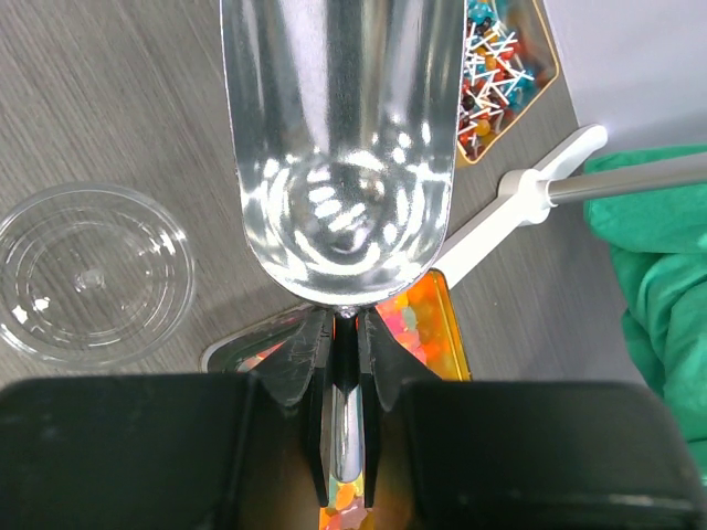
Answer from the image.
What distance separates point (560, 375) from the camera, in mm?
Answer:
500 mm
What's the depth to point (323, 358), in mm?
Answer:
97 mm
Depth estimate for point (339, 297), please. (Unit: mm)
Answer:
138 mm
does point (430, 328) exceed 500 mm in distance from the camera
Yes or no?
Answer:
no
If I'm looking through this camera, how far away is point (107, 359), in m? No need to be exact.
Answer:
0.24 m
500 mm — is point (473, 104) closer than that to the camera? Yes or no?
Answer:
yes
